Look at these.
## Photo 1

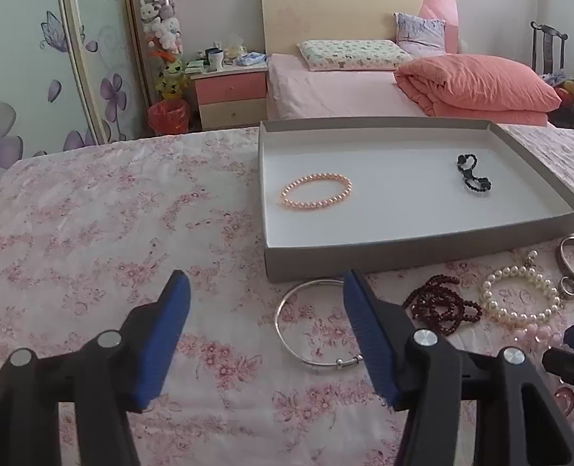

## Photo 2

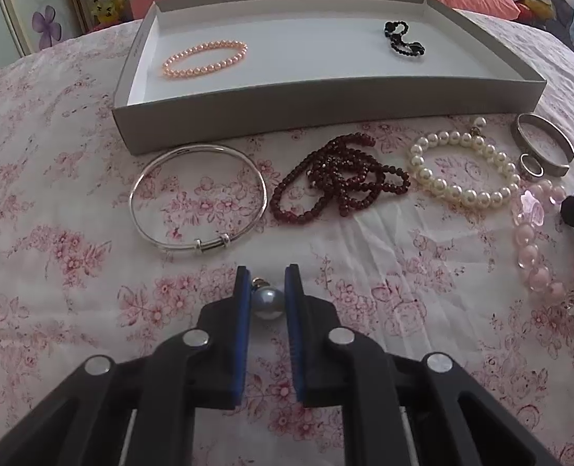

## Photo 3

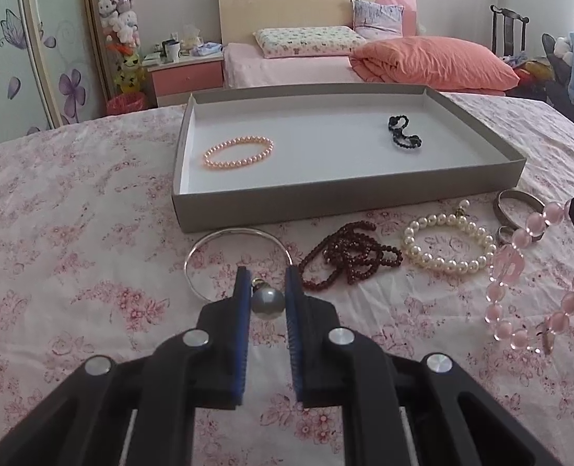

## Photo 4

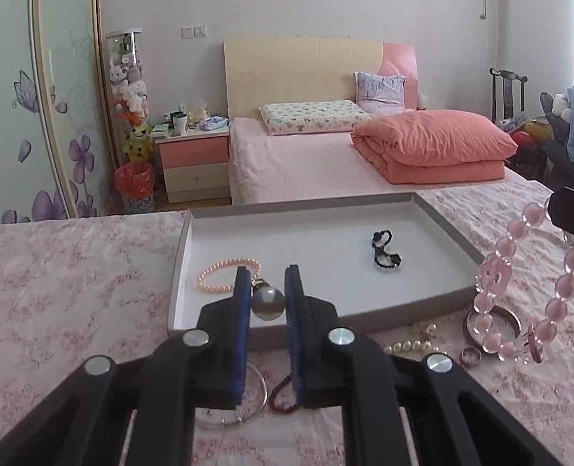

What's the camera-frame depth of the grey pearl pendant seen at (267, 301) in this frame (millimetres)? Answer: 124
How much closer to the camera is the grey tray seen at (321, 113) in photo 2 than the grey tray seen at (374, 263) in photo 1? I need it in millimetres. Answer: 48
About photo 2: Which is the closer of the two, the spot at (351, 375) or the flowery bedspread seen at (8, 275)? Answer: spot at (351, 375)
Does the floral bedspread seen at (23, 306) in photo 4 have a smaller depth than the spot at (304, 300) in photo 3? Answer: Nope.
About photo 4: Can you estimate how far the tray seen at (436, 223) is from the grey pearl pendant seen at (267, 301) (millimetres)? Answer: 350
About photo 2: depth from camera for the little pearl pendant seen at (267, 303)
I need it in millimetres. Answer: 123
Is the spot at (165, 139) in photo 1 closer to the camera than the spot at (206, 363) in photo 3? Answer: Nope.
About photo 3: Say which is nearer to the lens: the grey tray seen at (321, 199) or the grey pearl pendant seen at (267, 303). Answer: grey pearl pendant
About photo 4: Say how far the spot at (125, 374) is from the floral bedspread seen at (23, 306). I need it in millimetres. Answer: 336
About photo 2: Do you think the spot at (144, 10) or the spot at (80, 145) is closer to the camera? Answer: spot at (80, 145)
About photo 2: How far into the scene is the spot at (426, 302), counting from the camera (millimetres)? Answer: 127
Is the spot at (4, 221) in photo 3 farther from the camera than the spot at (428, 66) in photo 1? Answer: Nope.
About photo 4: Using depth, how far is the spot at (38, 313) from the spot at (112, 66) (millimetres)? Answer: 1943
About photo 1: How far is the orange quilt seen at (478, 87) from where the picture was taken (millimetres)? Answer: 996
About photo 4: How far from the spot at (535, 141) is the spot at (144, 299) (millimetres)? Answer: 2494
